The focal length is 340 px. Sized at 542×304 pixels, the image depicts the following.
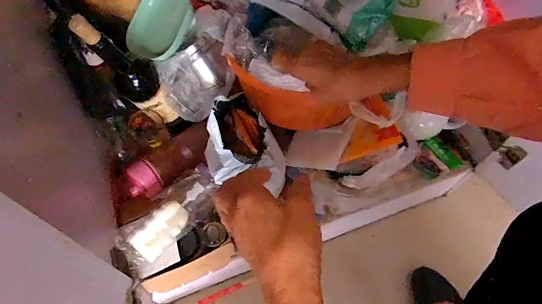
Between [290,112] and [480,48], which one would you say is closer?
[480,48]

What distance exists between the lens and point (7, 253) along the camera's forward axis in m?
0.44

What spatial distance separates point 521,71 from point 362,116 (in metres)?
0.19

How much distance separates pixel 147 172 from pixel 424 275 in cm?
60.1

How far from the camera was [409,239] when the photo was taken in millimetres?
787

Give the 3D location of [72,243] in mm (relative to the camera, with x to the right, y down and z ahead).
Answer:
(-298, 138, 509)

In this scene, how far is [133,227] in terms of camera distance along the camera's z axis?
0.50 metres

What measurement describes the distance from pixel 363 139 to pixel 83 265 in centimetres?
47.6

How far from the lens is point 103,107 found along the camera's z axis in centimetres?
58.5

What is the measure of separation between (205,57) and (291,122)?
7.66 inches

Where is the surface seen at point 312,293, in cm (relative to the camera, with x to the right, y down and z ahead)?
(2.6, 9.0, 21.5)

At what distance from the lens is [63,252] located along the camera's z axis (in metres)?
0.49

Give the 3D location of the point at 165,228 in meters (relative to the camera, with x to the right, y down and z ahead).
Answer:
(-0.156, 0.113, 0.499)

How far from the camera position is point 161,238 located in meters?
0.50

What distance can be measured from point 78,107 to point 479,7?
0.68 m

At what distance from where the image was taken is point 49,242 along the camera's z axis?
0.48m

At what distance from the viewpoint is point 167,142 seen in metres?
0.63

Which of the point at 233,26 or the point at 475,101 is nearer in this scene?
the point at 475,101

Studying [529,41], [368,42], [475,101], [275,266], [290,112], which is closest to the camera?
[275,266]

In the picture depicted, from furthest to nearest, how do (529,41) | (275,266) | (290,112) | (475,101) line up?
1. (290,112)
2. (475,101)
3. (529,41)
4. (275,266)

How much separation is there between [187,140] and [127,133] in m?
0.10

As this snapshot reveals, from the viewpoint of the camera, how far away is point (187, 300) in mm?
688

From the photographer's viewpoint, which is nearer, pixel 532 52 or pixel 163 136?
pixel 532 52
